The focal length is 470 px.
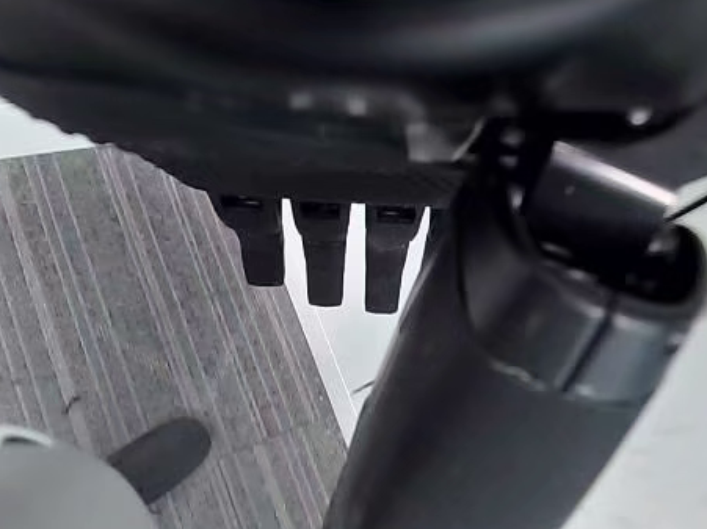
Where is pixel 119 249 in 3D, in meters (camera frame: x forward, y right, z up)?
(0.657, -0.304, 0.018)

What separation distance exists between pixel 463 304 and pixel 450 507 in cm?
2.9

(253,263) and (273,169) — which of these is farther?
(253,263)

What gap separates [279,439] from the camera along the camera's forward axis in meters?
0.61

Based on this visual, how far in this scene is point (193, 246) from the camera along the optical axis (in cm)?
68.5

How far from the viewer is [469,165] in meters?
0.06

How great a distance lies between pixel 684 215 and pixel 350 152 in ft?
0.41

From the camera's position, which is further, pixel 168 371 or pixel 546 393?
pixel 168 371

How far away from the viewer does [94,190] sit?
0.68 m

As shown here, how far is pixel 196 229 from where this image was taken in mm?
695

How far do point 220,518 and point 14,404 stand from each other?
0.26m

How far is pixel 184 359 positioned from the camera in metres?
0.62

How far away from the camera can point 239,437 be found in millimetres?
604

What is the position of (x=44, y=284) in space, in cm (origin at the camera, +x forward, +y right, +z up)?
(61.5, -37.4, -2.6)

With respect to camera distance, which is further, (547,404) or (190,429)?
(190,429)

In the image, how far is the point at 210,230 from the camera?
0.70 meters

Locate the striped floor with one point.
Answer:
[13, 293]
